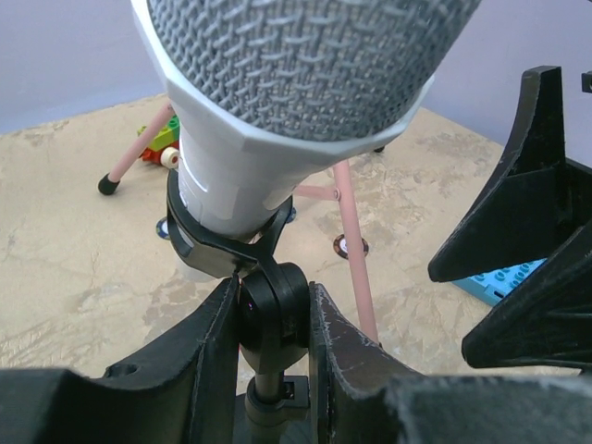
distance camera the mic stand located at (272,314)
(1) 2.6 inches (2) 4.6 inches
2
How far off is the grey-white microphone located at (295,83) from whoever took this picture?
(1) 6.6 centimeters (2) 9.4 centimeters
1
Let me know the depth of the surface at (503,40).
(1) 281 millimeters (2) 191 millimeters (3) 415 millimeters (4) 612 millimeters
4
